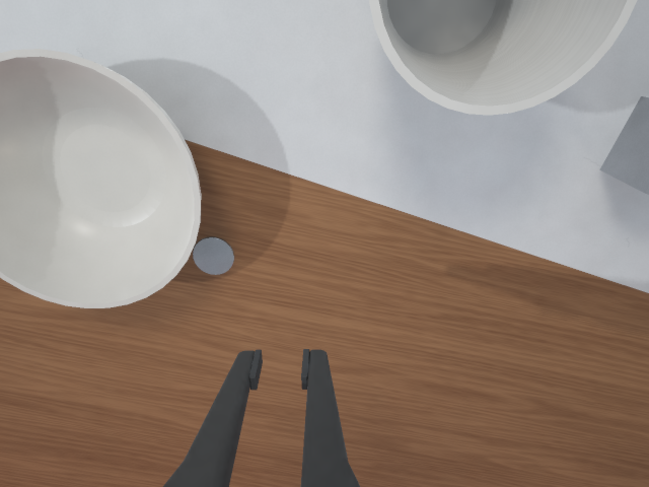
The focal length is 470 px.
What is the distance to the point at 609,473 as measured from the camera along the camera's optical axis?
35.5cm

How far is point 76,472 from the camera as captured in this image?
362 mm

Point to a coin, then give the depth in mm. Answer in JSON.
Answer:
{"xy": [213, 255], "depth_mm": 281}

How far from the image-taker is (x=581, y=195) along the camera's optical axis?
0.867ft

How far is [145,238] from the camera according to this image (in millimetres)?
266

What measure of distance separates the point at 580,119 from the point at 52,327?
13.46 inches

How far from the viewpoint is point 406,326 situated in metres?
0.303

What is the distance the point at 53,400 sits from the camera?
333 millimetres

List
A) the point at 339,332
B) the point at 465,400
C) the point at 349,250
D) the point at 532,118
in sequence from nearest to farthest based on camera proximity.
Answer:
the point at 532,118 → the point at 349,250 → the point at 339,332 → the point at 465,400

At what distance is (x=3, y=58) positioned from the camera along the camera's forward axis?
0.641 feet

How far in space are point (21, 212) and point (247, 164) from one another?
0.125 meters

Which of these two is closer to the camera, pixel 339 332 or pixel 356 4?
pixel 356 4

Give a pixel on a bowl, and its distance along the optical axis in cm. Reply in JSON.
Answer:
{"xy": [89, 184], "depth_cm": 26.1}

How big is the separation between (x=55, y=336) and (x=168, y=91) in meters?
0.183

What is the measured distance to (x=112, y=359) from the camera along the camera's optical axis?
12.48 inches

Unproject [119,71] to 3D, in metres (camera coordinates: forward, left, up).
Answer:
(0.240, 0.106, 0.088)

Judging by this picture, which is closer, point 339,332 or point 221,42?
point 221,42

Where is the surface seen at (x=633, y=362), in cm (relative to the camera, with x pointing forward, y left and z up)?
(31.2, -20.6, -8.0)

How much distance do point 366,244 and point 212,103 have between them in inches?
4.59
